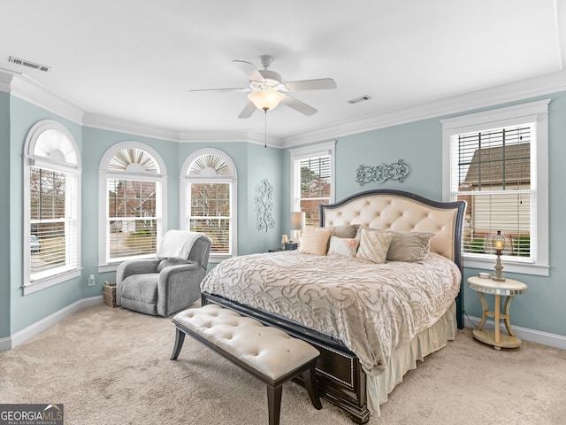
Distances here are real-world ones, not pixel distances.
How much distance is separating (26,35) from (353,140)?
13.2 feet

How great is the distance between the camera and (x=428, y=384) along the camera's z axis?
2.47 meters

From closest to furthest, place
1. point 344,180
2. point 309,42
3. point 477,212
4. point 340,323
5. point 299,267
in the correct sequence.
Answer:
point 340,323 < point 309,42 < point 299,267 < point 477,212 < point 344,180

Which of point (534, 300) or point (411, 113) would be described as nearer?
point (534, 300)

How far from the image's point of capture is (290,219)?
5918 millimetres

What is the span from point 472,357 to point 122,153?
17.5ft

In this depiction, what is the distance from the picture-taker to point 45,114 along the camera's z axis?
3730 millimetres

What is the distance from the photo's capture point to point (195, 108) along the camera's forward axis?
423cm

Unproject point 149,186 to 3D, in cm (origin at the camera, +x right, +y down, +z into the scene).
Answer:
(-226, -44, 527)

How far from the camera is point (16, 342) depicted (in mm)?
3213

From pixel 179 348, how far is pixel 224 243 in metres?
2.84

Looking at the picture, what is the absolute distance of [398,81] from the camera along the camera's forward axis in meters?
3.38

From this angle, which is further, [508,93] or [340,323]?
[508,93]

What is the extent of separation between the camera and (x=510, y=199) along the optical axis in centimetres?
354

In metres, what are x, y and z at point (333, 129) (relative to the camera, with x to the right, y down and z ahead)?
(0.84, -1.37, 5.13)

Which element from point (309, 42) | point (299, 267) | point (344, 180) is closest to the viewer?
point (309, 42)

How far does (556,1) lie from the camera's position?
2.08 m

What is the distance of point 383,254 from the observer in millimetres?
3344

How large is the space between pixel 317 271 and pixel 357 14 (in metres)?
2.04

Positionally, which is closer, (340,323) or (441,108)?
(340,323)

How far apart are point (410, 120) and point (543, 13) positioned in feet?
6.75

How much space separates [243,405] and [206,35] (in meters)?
2.81

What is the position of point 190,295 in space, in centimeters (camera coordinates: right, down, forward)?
(-131, 117, 438)
